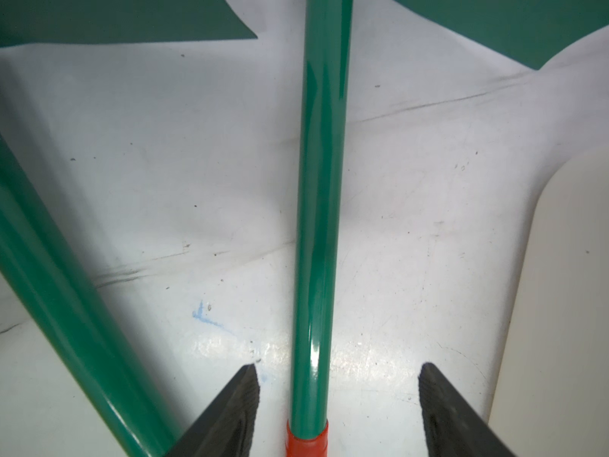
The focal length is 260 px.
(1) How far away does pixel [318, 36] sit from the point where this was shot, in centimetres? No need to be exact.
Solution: 11 centimetres
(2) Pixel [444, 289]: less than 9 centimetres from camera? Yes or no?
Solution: No
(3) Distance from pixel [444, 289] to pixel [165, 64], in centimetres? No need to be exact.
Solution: 20 centimetres
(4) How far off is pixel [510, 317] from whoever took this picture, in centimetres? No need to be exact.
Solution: 17 centimetres
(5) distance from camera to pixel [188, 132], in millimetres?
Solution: 134 millimetres
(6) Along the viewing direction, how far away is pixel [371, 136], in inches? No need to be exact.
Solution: 6 inches
